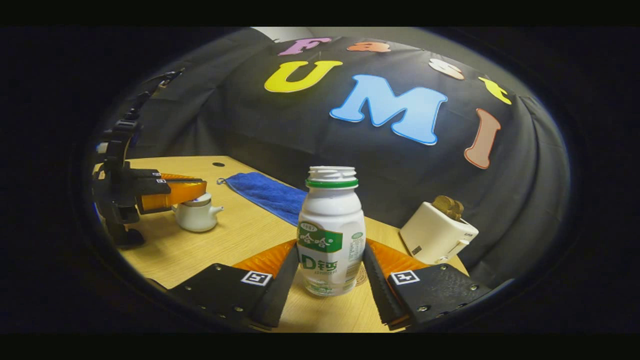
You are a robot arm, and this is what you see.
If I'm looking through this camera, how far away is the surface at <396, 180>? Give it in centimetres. about 44.2 centimetres
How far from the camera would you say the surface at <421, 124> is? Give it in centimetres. about 34.5 centimetres
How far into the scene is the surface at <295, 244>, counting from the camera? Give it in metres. about 0.134 metres
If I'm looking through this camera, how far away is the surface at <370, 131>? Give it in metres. about 0.416 metres
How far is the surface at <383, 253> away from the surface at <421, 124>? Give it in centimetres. about 47.1 centimetres
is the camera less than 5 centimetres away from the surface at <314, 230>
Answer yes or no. no
